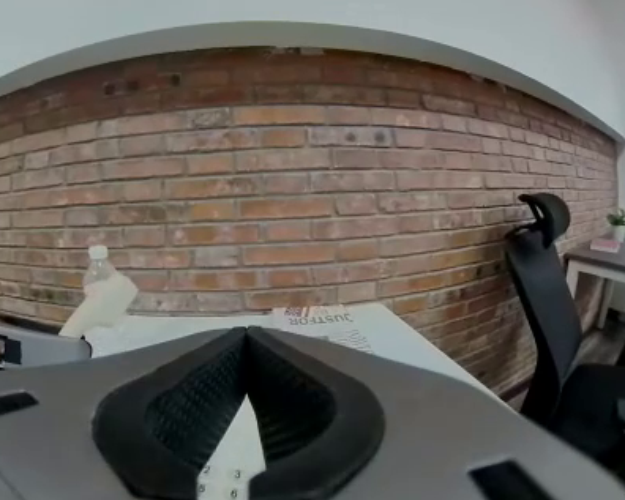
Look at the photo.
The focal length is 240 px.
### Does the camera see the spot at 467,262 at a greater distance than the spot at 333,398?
yes

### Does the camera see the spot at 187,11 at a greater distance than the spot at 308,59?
no

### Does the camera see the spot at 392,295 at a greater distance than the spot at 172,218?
yes

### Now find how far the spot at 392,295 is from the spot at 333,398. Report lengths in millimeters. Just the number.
686

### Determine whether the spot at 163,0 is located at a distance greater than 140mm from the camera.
yes

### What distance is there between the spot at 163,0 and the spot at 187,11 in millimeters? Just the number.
73

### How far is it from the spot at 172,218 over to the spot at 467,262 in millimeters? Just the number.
899

